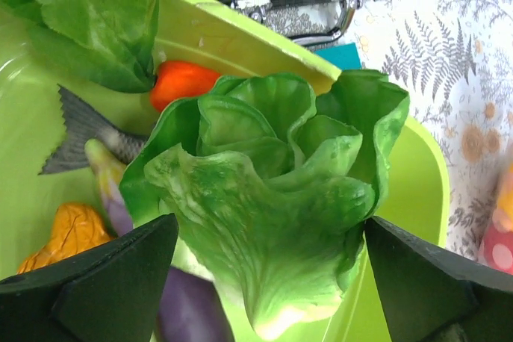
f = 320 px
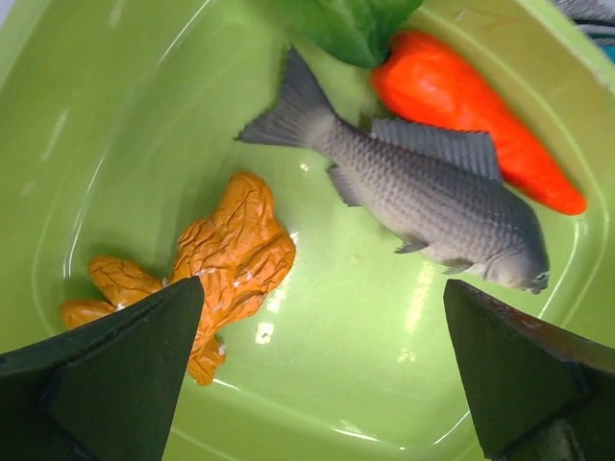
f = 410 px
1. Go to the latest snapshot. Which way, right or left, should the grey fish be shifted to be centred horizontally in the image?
left
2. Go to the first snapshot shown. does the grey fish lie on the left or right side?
left
